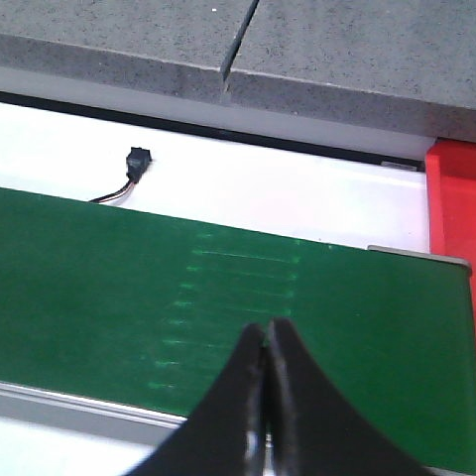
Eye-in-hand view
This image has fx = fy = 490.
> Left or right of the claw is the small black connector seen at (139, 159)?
left
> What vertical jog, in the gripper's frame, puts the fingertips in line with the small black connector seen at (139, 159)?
down 41 mm
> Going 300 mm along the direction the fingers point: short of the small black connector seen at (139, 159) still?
yes
